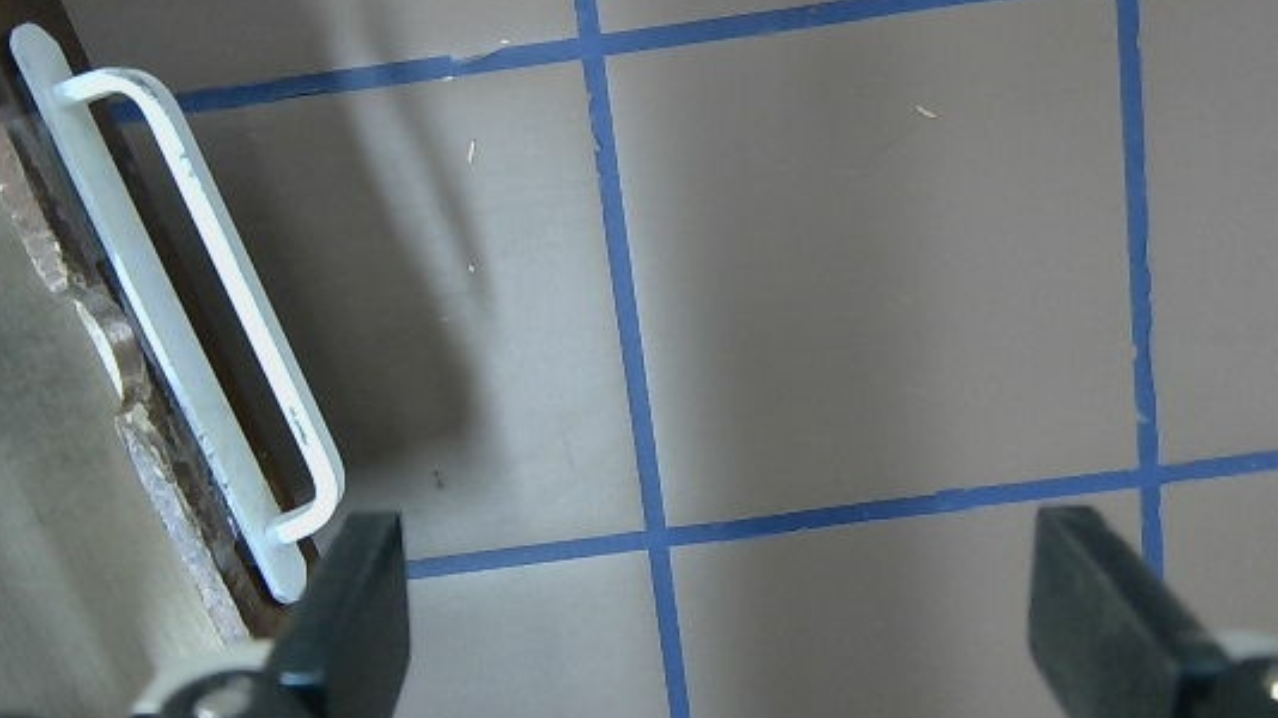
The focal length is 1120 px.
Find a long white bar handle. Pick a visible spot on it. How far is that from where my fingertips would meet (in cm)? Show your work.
Where the fingertips would meet: at (719, 540), depth ≈ 15.9 cm
Long white bar handle: at (63, 94), depth ≈ 34.5 cm
Ahead = object depth - fingertip depth = 34.5 - 15.9 = 18.6 cm
Right of the fingertips ≈ -18.9 cm
Down from the fingertips ≈ -9.2 cm
Distance = sqrt(ahead^2 + right^2 + down^2) = sqrt(18.6^2 + (-18.9)^2 + (-9.2)^2) = 28.1 cm
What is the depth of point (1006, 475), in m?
0.534
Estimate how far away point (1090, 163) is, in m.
0.505
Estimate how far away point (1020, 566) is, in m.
0.542
